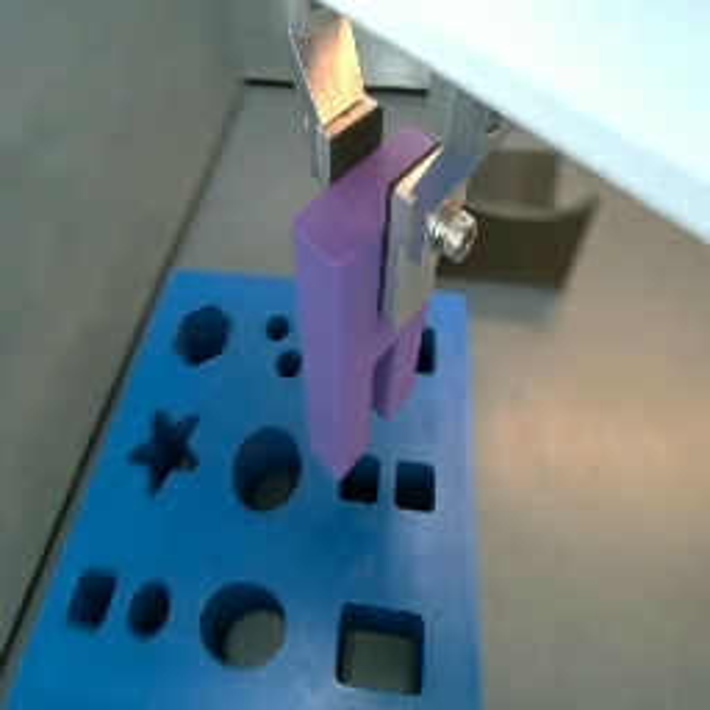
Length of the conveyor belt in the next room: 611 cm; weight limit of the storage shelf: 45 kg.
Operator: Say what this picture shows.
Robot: A robot gripper is holding a purple two-pronged block over a blue board with shaped holes.
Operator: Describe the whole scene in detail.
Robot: A metal gripper holds a purple two-pronged block above a blue board with holes of various shapes, including a star, a hexagon, circles and squares. The board rests on a grey, metallic-looking surface. A curved, dark object sits behind the gripper, and a pale panel covers the upper right corner.
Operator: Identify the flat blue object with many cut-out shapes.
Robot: It is a shape-sorting board with holes for pegs or blocks.
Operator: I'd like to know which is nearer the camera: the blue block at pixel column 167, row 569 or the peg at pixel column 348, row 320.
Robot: The peg
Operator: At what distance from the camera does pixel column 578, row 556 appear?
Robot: Around 28.2 cm
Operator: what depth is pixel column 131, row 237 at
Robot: Around 38.0 cm
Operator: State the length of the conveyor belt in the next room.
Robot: The conveyor belt is 611 cm long.
